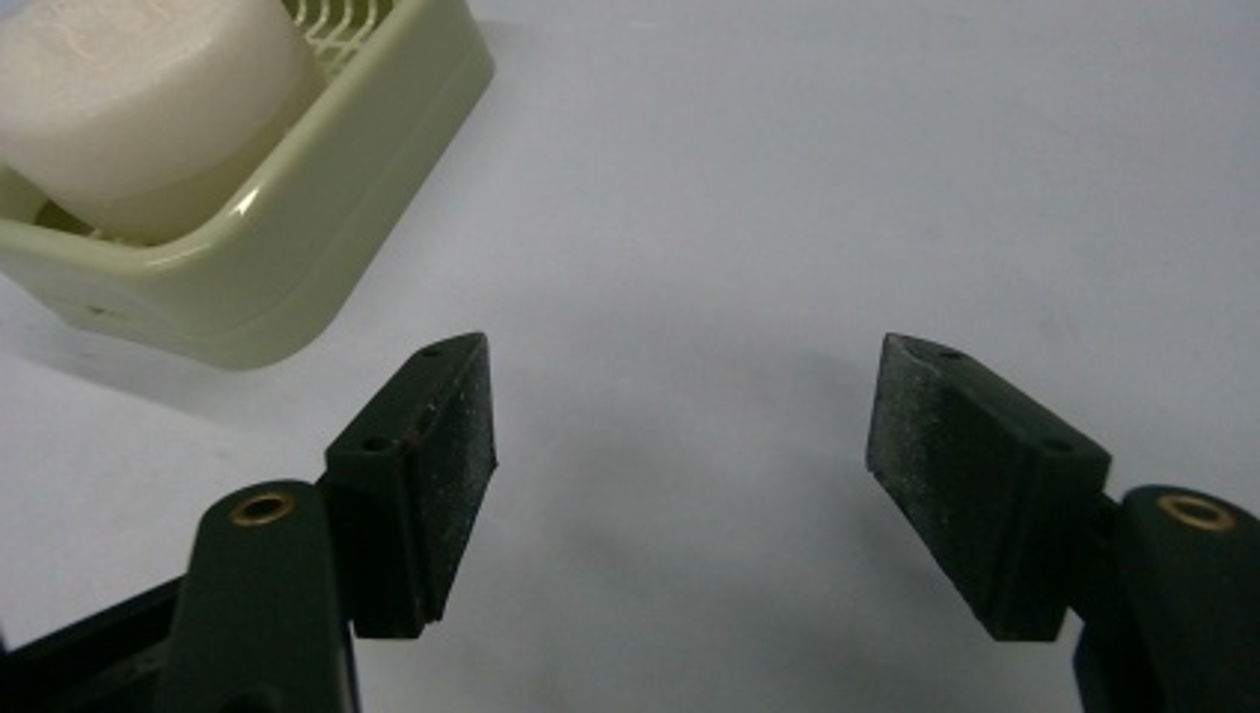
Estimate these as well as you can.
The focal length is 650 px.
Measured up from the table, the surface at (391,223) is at 0.000 metres.
